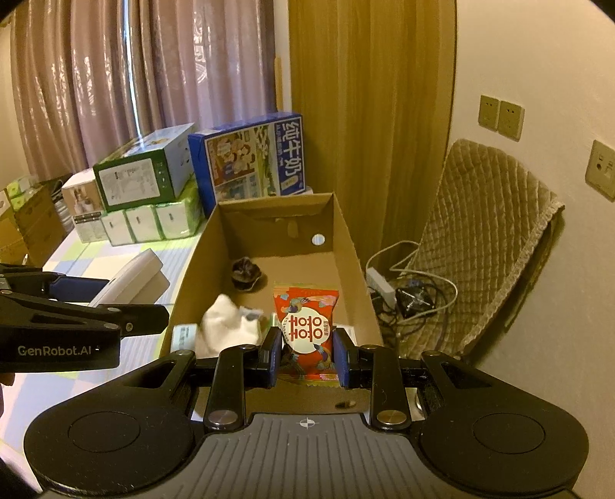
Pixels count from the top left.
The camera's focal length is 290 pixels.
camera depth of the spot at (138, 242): 64 centimetres
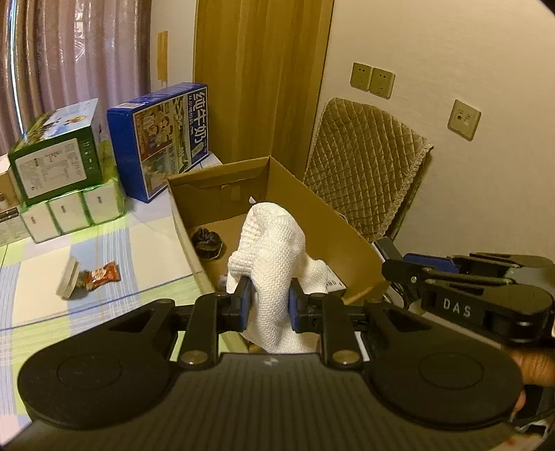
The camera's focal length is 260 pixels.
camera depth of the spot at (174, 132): 58 centimetres
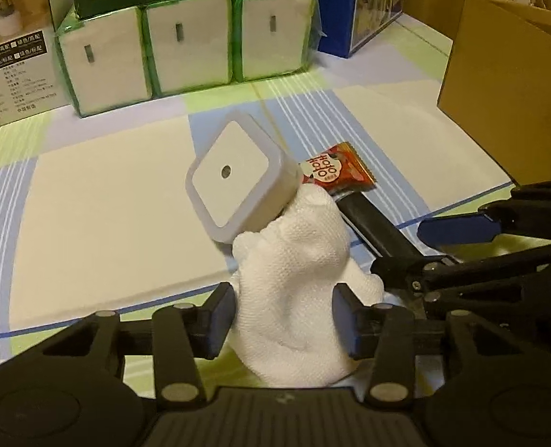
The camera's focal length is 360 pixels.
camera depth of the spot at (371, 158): 28 centimetres
